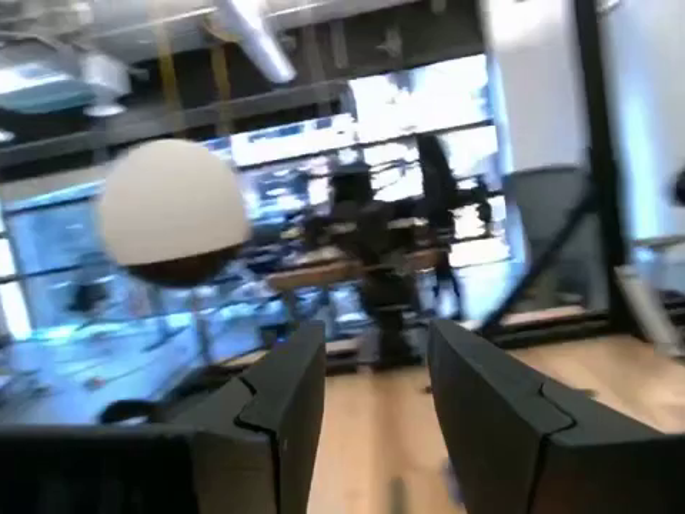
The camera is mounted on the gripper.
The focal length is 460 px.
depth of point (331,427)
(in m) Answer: approximately 0.59 meters
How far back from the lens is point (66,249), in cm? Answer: approximately 445 centimeters
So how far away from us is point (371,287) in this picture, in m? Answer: approximately 0.73 meters
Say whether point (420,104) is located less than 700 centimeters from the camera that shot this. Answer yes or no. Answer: yes
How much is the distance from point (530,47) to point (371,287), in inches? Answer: approximately 135 inches
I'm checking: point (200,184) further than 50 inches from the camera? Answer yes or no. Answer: no
